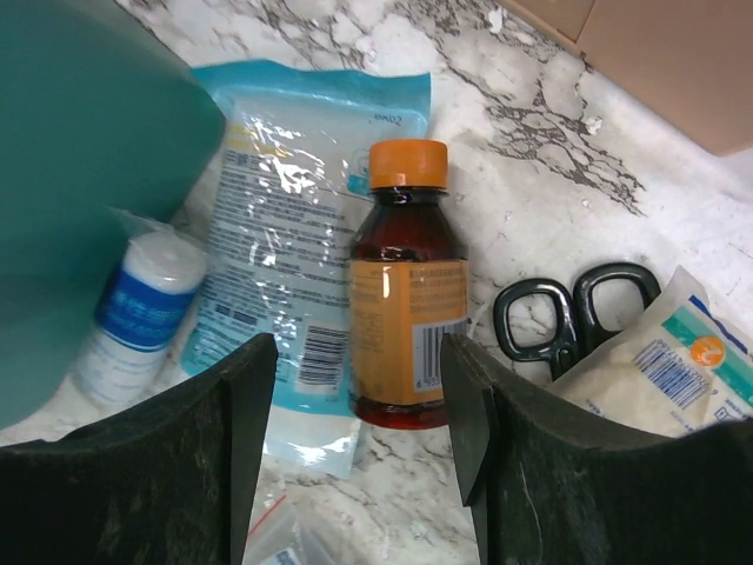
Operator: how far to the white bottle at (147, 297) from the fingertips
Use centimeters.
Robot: 8.7
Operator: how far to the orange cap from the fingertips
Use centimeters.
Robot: 6.1
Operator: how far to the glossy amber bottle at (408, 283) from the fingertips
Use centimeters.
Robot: 2.5
